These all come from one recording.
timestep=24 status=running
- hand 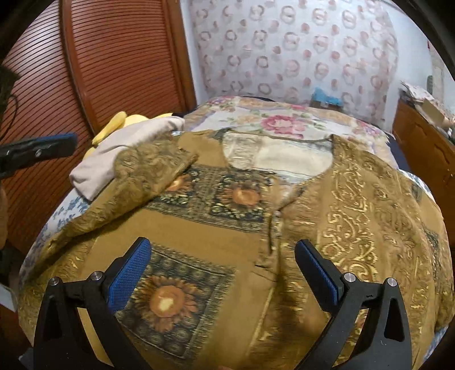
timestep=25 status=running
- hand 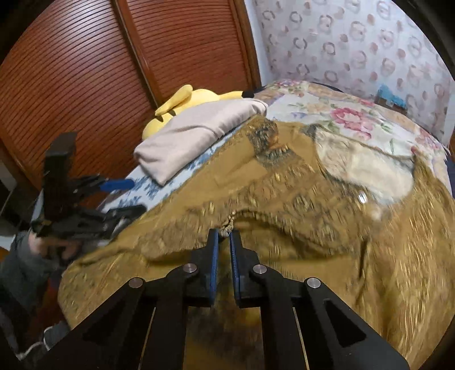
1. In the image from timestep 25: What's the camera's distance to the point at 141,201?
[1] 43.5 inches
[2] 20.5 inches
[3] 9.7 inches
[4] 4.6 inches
[3]
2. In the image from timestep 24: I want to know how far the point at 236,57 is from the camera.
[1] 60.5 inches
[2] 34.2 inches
[1]
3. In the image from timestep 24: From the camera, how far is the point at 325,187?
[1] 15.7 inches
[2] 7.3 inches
[2]
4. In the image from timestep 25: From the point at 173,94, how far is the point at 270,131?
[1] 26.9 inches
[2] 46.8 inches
[1]
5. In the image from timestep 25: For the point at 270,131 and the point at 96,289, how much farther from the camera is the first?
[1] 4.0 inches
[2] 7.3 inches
[1]
